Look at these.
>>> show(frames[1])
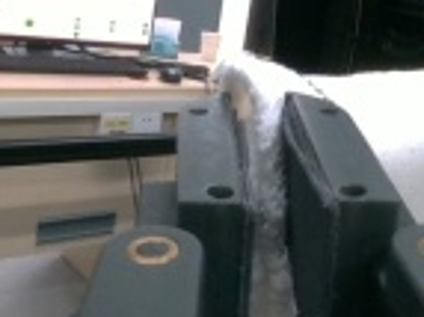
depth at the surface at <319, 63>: 1.5m
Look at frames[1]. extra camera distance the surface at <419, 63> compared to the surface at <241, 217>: 1.4m
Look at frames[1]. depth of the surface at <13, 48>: 1.7m
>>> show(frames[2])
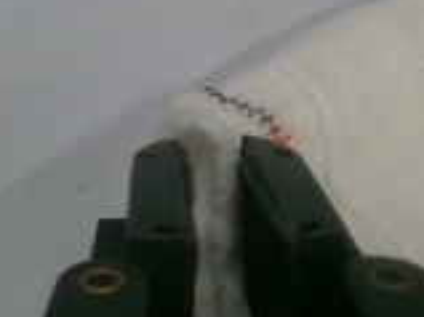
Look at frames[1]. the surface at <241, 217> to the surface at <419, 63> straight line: 1.5m
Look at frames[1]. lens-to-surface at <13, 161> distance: 1.1m
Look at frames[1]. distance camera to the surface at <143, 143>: 1.2m
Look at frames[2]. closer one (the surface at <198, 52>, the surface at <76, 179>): The surface at <76, 179>
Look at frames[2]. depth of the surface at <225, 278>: 0.1m
